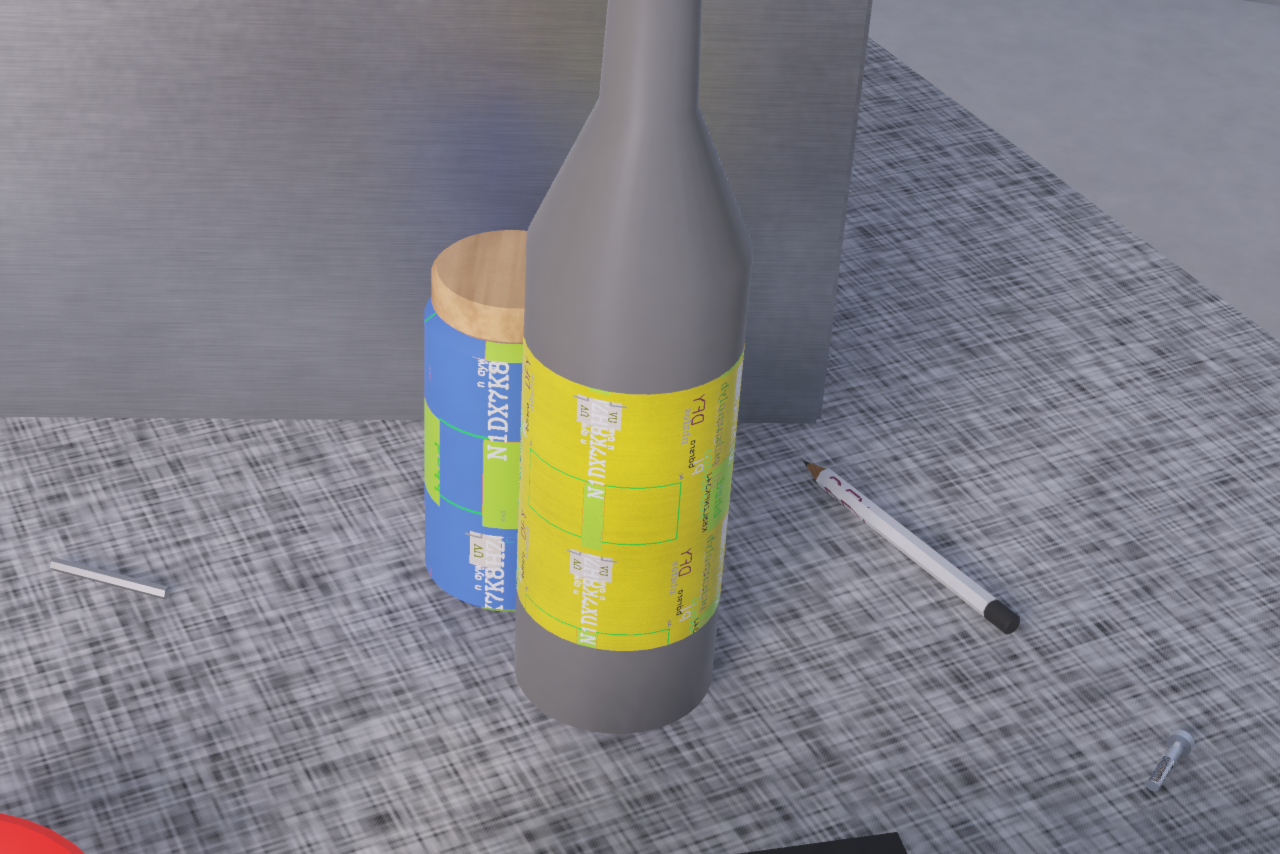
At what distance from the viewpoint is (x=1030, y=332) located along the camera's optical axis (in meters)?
1.037

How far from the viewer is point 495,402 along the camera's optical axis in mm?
777

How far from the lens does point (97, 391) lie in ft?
3.039

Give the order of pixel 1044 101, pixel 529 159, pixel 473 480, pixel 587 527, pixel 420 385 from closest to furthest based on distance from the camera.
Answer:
pixel 587 527
pixel 473 480
pixel 529 159
pixel 420 385
pixel 1044 101

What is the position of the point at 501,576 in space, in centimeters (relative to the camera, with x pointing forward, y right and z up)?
(82.2, -5.3, -5.8)

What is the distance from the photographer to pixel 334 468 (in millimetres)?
913

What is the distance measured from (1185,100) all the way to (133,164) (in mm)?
2578

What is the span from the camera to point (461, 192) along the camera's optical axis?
88.3 centimetres

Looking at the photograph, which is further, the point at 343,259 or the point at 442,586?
the point at 343,259

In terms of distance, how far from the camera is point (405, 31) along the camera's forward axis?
0.841 meters

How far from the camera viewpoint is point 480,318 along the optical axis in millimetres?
762

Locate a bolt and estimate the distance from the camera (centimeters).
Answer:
(1175, 750), 78.4 centimeters

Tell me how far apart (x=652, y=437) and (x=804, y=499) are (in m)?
0.214

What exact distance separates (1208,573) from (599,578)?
0.287 meters

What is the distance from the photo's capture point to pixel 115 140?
859 millimetres

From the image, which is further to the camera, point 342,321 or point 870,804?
point 342,321

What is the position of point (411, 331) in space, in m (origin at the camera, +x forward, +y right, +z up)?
(0.920, -0.099, 0.041)

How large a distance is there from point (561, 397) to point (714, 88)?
207mm
